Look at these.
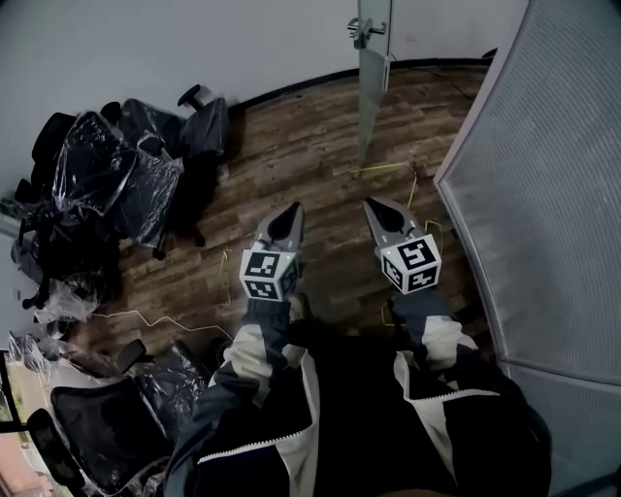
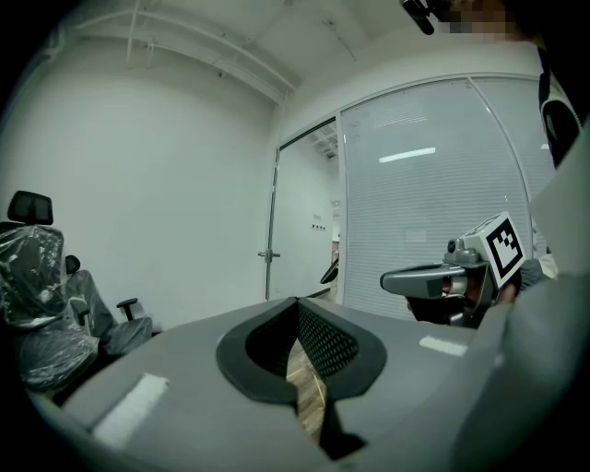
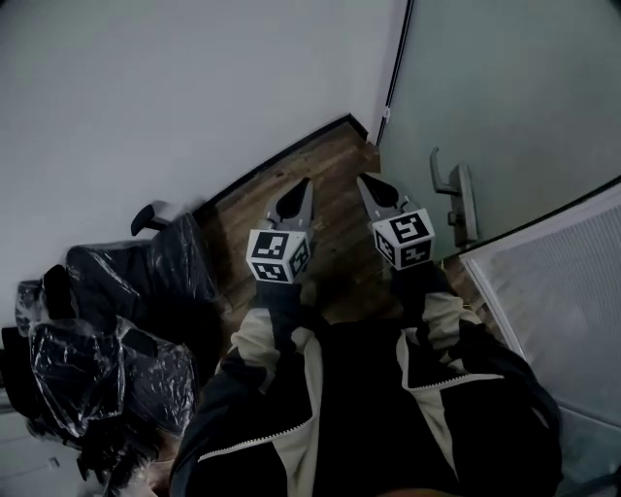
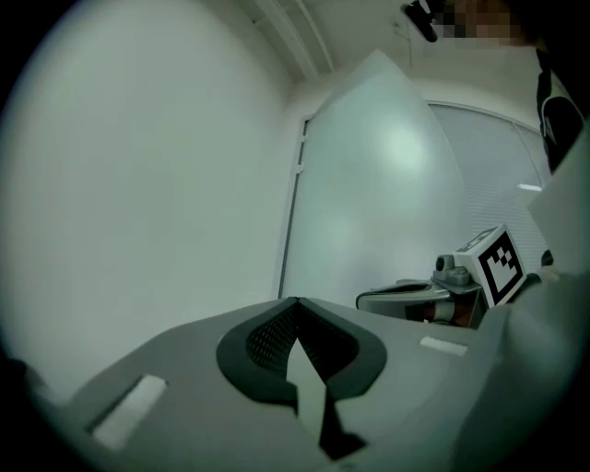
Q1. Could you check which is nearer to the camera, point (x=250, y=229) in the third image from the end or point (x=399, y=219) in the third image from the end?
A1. point (x=399, y=219) in the third image from the end

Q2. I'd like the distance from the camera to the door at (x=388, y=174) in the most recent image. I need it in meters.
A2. 0.73

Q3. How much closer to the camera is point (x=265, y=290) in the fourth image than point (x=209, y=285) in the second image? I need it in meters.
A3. 0.42

